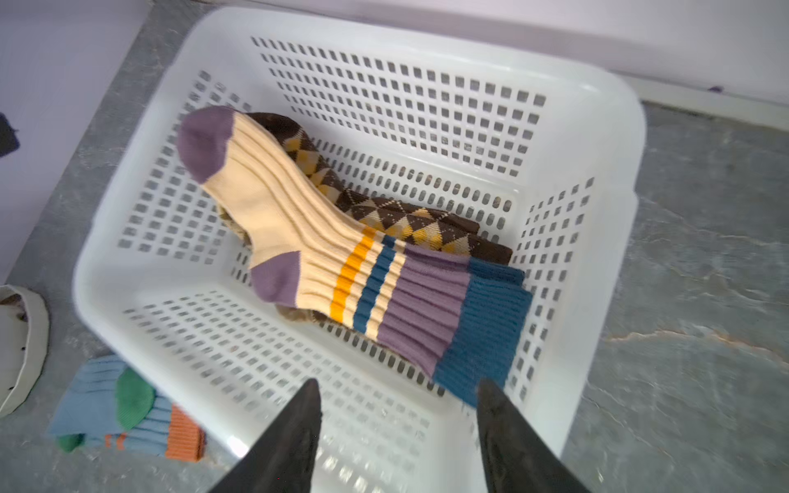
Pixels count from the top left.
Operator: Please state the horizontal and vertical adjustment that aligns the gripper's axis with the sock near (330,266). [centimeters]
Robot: left 5.6 cm and down 3.2 cm
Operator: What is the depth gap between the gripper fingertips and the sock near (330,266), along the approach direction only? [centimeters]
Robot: around 13.2 cm
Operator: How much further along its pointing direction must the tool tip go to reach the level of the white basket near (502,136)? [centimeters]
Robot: around 14.6 cm
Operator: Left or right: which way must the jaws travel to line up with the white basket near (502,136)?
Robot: right
